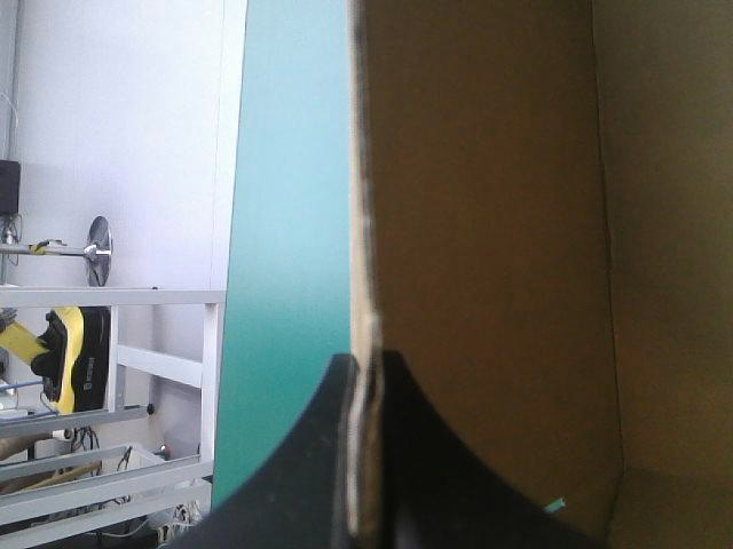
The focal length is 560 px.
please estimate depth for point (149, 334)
7.4 ft
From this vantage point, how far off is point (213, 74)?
6.8 ft
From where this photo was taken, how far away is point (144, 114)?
8.0 ft
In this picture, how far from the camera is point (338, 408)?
0.3 ft
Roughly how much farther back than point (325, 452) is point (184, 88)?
7.0 ft
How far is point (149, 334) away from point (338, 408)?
7.7 ft
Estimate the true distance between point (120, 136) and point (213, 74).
2.6 ft
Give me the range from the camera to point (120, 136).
8.5 ft
